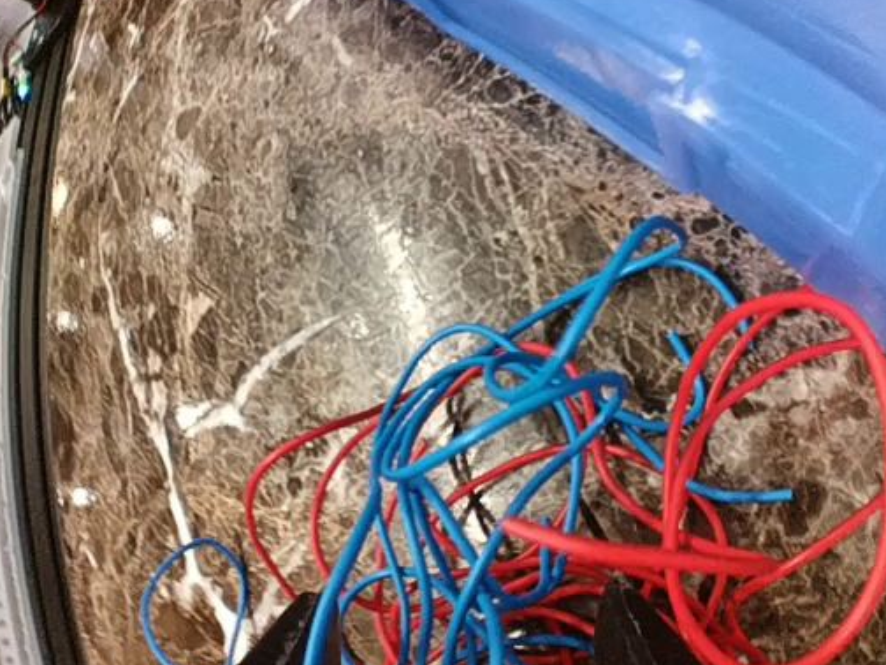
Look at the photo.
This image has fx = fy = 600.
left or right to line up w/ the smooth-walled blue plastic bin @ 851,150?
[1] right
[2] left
[1]
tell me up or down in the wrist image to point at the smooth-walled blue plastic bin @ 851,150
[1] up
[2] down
[1]
